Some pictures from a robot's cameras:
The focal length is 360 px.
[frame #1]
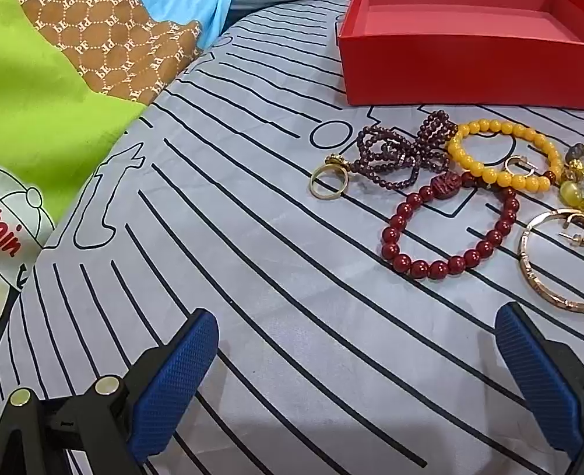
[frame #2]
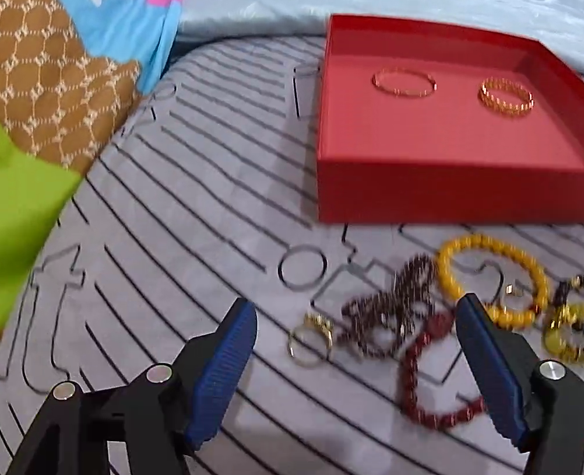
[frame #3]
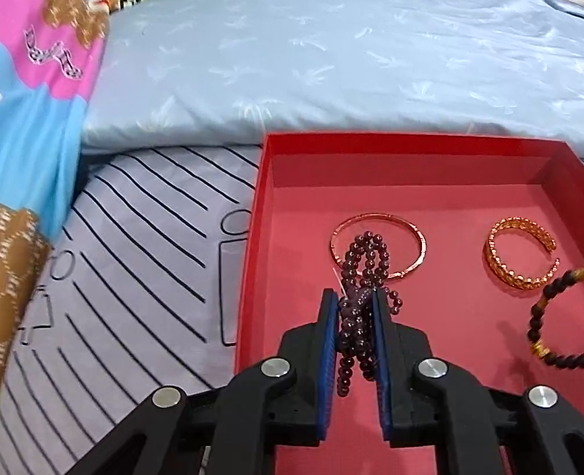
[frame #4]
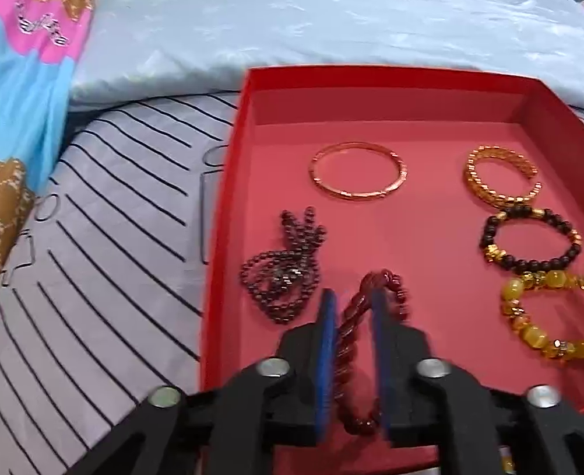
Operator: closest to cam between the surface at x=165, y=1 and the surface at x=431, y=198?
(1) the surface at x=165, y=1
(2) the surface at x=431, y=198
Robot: (2) the surface at x=431, y=198
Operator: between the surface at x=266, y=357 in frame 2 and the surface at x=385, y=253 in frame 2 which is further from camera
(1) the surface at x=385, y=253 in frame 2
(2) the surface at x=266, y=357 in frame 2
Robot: (1) the surface at x=385, y=253 in frame 2
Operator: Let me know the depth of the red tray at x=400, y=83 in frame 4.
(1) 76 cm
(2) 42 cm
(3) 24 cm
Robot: (3) 24 cm
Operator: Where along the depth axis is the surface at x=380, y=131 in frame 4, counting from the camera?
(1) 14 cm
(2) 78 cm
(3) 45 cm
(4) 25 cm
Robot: (4) 25 cm
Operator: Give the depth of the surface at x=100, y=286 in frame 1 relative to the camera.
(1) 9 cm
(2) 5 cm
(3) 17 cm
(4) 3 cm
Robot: (3) 17 cm
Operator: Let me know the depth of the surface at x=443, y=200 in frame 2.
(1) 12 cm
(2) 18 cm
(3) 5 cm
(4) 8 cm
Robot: (2) 18 cm
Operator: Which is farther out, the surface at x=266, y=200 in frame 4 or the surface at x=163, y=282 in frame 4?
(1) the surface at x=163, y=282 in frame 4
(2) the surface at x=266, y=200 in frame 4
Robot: (2) the surface at x=266, y=200 in frame 4
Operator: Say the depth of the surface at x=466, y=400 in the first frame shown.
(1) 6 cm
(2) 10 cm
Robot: (2) 10 cm
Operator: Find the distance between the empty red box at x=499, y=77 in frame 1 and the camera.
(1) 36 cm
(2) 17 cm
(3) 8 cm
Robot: (2) 17 cm
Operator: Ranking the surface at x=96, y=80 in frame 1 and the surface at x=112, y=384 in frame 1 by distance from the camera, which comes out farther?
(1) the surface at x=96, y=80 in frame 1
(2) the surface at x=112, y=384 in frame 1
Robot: (1) the surface at x=96, y=80 in frame 1
